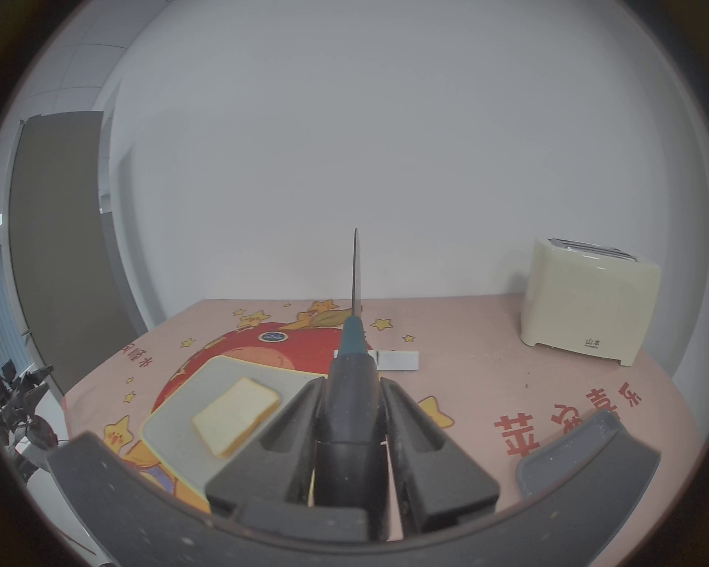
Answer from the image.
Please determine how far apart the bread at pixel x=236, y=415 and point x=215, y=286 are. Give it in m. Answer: 0.540 m
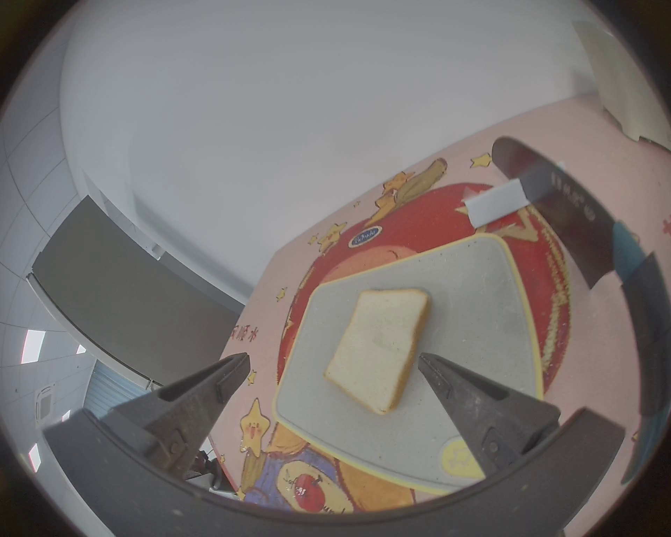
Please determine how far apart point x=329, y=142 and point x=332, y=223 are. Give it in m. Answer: 0.182 m
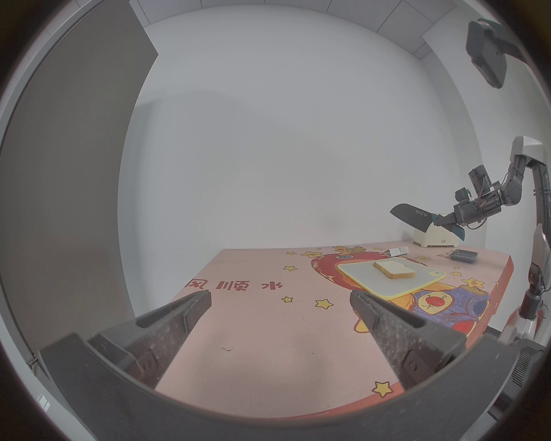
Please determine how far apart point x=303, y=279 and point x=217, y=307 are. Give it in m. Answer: 0.194 m
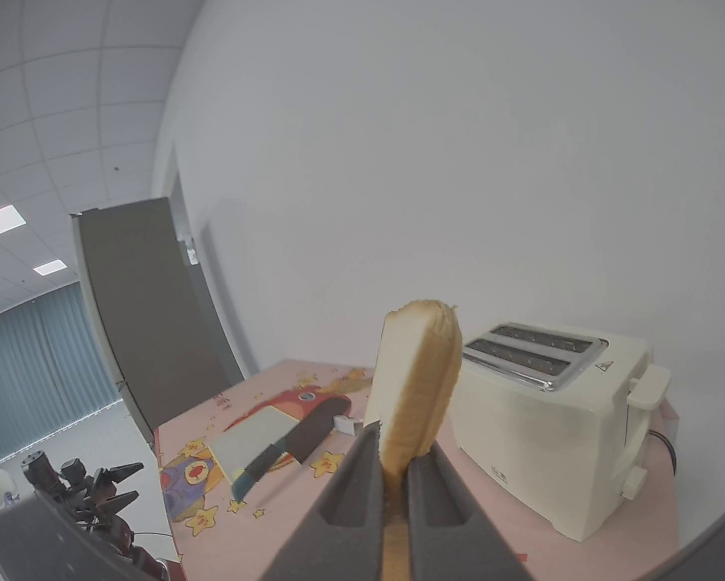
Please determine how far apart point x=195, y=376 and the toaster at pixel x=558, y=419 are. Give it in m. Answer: 1.417 m
